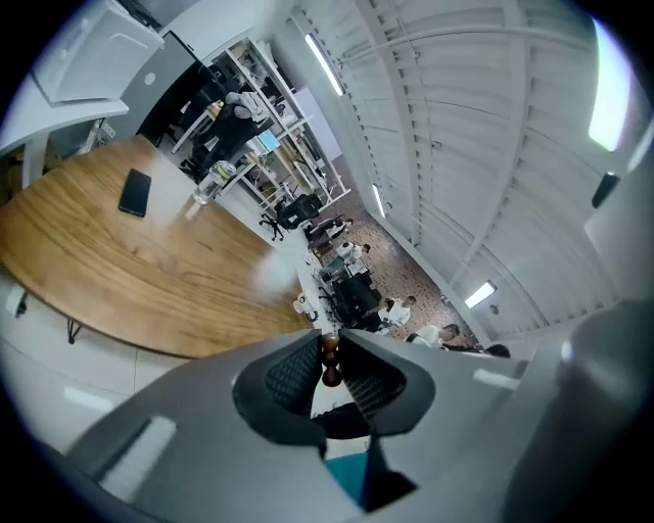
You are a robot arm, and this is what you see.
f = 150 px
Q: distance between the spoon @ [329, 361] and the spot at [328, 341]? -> about 0.6 in
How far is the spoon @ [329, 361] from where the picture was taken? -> about 3.8 in
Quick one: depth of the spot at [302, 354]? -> about 3.1 in
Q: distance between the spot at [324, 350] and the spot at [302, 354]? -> about 0.8 in
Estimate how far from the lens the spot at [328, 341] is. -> about 3.8 in
